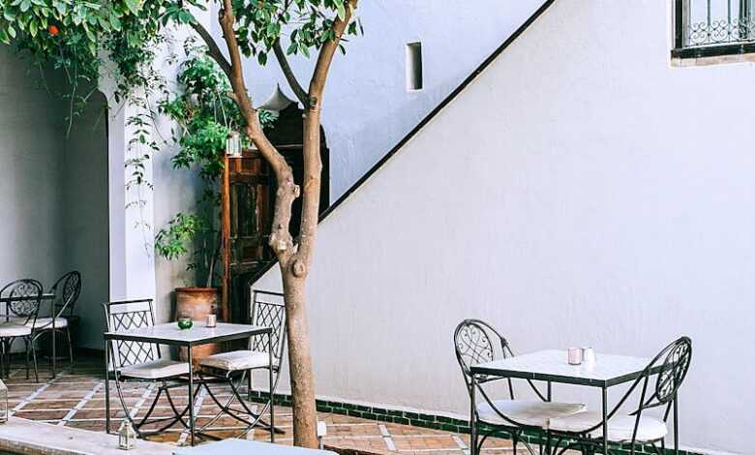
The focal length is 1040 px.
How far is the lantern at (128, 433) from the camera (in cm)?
450.4
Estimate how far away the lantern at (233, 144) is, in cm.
921.1
